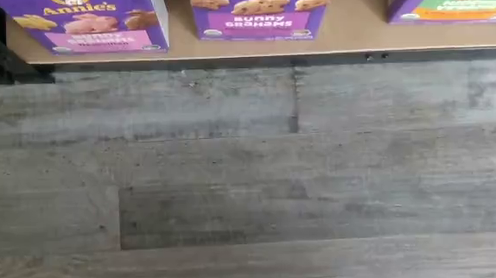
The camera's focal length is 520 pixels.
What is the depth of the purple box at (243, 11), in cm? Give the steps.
Real size: about 13.4 cm
Opposite edges: (193, 11), (324, 11)
Size in the image = 324 - 193 = 131 px
Depth = focal length * real size / size in the image = 520 * 13.4 / 131 = 53.2 cm
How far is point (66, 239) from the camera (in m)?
0.69
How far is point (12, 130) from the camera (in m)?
0.70
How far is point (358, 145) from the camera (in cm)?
68.2
